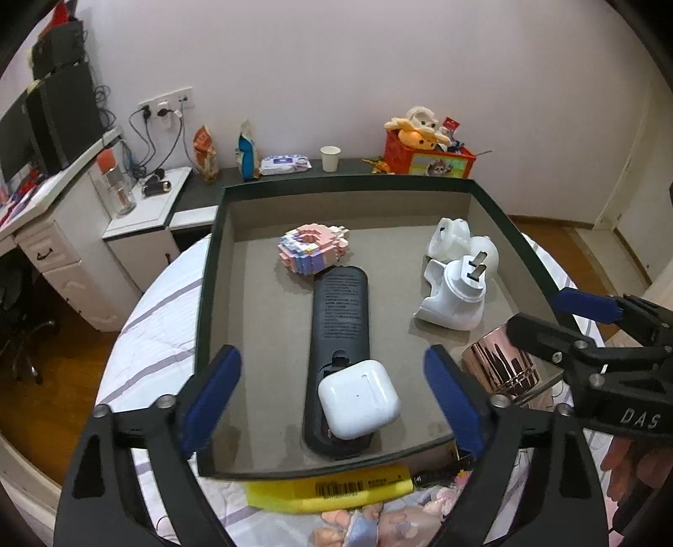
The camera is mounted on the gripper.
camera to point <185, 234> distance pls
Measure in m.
0.783
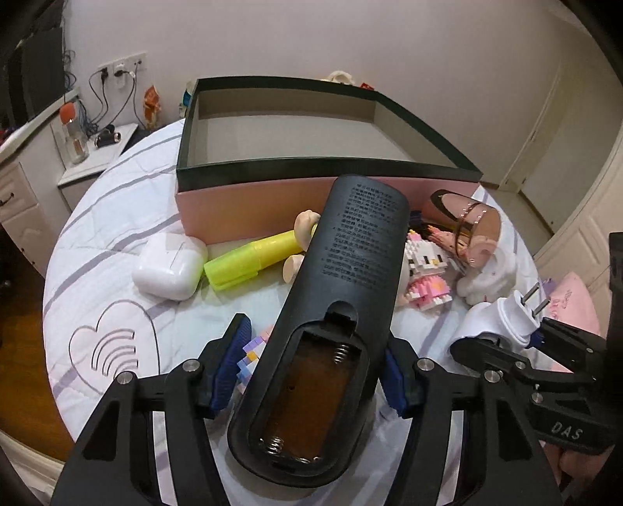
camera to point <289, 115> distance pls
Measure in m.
0.298
